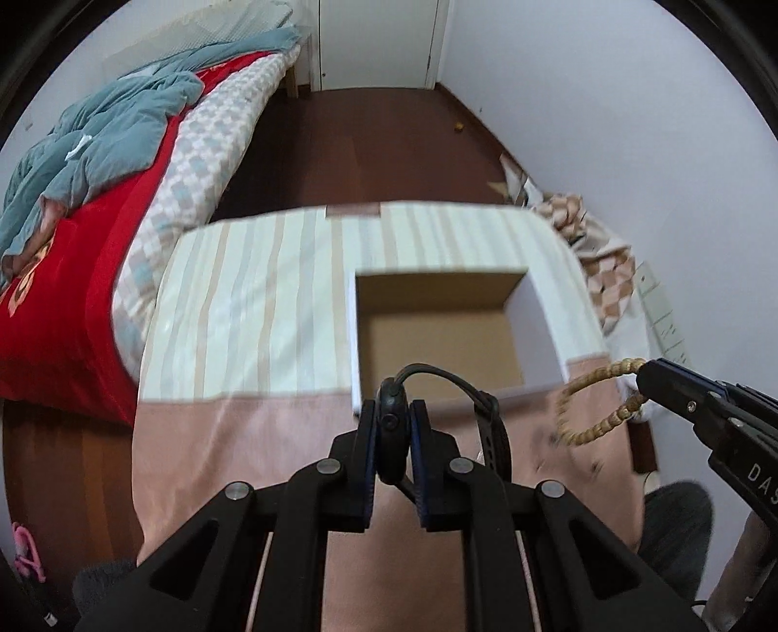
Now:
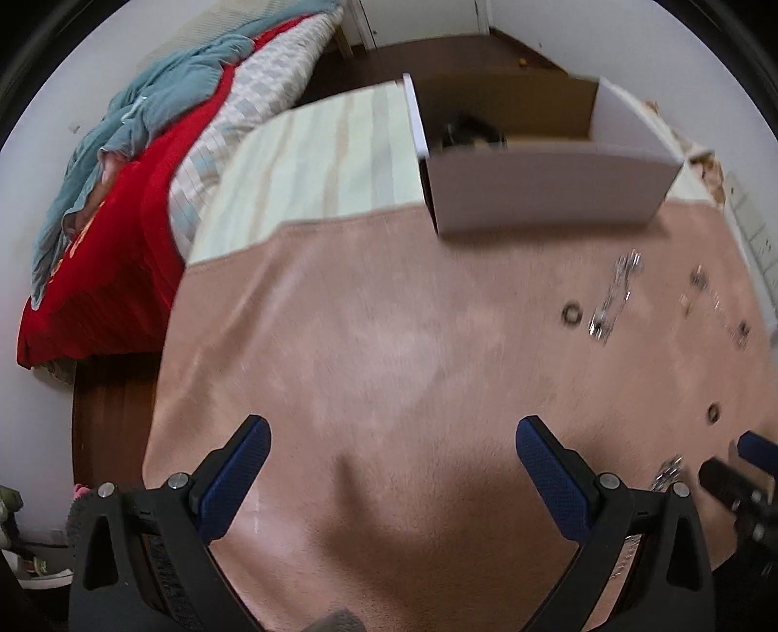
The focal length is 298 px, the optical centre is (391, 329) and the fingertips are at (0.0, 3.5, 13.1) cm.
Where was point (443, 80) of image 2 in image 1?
[378, 278]
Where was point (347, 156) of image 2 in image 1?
[275, 322]
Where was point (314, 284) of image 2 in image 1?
[257, 455]
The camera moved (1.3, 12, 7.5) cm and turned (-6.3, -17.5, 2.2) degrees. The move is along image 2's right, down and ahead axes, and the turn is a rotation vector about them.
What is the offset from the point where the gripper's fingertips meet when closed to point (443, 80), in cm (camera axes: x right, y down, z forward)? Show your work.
Same point in image 1: (378, 278)
Lens distortion: too large to triangulate
Depth ≈ 16.8 cm
Right of the camera ≈ 4.0 cm
Down from the camera ≈ -19.3 cm
Offset = (right, down, depth) - fingertips = (4.0, -19.3, 16.8) - (0.0, 3.5, 13.1) = (4.0, -22.8, 3.7) cm
If I closed now, would that point be between the fingertips? no
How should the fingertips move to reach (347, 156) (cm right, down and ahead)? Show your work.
Same point in image 1: (275, 322)
Lens distortion: too large to triangulate
Depth ≈ 24.1 cm
Right of the camera ≈ -4.1 cm
Down from the camera ≈ -16.1 cm
Offset = (right, down, depth) - fingertips = (-4.1, -16.1, 24.1) - (0.0, 3.5, 13.1) = (-4.1, -19.6, 11.0) cm
If I closed now, would that point be between the fingertips? no
